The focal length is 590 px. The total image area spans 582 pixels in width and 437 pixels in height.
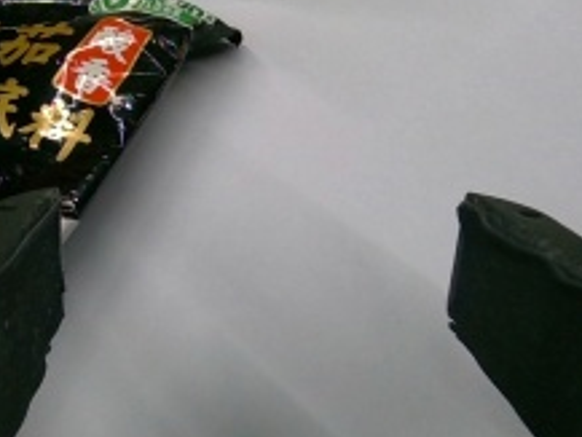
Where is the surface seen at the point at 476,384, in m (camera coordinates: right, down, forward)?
(0.043, 0.039, 0.150)

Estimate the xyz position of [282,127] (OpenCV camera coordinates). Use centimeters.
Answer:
(-0.3, -3.1, 19.7)

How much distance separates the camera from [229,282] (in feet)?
0.518

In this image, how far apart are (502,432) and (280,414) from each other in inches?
1.98

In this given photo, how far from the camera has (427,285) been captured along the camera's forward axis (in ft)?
0.544

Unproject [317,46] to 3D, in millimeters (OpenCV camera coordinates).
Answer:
(10, -67, 226)

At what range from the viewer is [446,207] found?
184mm

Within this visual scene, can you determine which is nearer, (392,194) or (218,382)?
(218,382)

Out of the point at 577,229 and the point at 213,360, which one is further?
the point at 577,229

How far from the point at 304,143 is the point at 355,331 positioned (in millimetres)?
67

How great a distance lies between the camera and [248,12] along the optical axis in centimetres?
23.5

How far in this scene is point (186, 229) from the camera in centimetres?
16.7

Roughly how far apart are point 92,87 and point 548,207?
0.140 m

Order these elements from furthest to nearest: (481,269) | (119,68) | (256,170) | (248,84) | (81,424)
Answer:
(248,84)
(256,170)
(119,68)
(81,424)
(481,269)

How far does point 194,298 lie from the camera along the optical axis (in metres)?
0.154

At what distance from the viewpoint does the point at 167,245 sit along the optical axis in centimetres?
16.3

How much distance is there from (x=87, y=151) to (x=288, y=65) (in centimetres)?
9.7

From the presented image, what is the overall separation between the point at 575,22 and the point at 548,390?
21.7 centimetres

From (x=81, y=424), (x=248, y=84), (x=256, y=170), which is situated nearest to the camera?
(x=81, y=424)

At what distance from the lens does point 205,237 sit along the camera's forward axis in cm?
16.6

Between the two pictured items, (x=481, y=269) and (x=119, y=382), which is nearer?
(x=481, y=269)

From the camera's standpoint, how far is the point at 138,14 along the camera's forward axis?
0.175 metres
